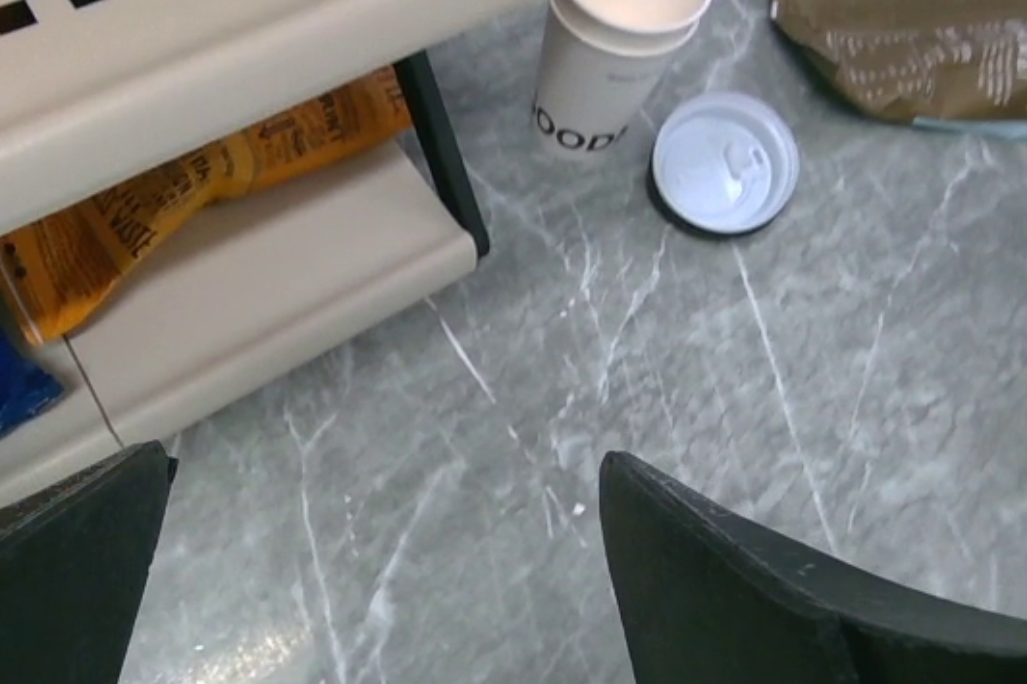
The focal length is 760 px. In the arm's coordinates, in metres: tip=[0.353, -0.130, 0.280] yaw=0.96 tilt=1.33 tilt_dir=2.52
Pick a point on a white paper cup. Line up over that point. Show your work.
White paper cup: pixel (625, 10)
Where the gripper would land: (369, 632)
Offset right in the picture: about 0.126 m
Offset up in the picture: about 0.310 m
Picture right, in the arm's axes = (cos(yaw), sin(yaw)) = (cos(0.96), sin(0.96)) = (0.574, 0.819)
Picture up, in the arm's axes = (-sin(yaw), cos(yaw)) = (-0.819, 0.574)
Move = offset right * picture right + offset up * picture up = 0.126 * (0.574, 0.819) + 0.310 * (-0.819, 0.574) = (-0.182, 0.281) m
New position = tip + move = (0.353, -0.130) + (-0.182, 0.281) = (0.171, 0.151) m
Distance to move = sqrt((-0.182)^2 + 0.281^2) = 0.335 m
Already lined up (within 0.02 m)? 0.335 >= 0.02, so no
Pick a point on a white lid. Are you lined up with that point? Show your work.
White lid: pixel (727, 151)
Where the gripper would land: (369, 632)
Offset right in the picture: about 0.222 m
Offset up in the picture: about 0.301 m
Picture right, in the arm's axes = (cos(yaw), sin(yaw)) = (cos(0.96), sin(0.96)) = (0.574, 0.819)
Picture up, in the arm's axes = (-sin(yaw), cos(yaw)) = (-0.819, 0.574)
Move = offset right * picture right + offset up * picture up = 0.222 * (0.574, 0.819) + 0.301 * (-0.819, 0.574) = (-0.119, 0.355) m
New position = tip + move = (0.353, -0.130) + (-0.119, 0.355) = (0.234, 0.225) m
Distance to move = sqrt((-0.119)^2 + 0.355^2) = 0.374 m
Lined up (within 0.02 m)? 0.374 >= 0.02, so no
